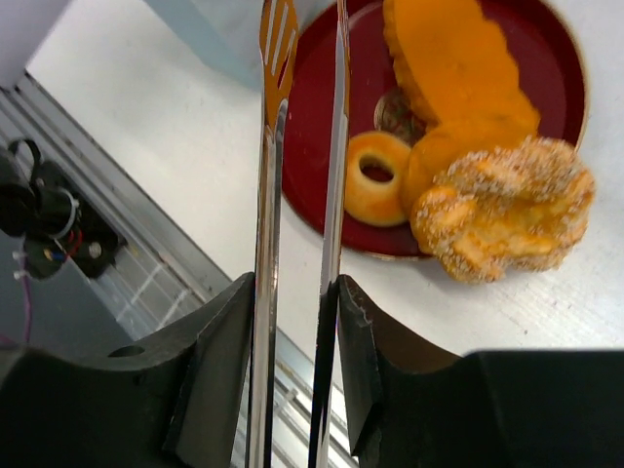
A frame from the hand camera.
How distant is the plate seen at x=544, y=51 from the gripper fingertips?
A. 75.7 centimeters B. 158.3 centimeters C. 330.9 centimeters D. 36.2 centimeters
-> D
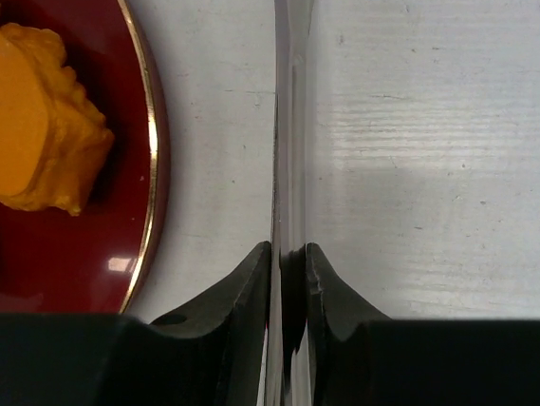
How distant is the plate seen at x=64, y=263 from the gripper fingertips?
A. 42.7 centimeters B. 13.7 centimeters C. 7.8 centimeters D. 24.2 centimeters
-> B
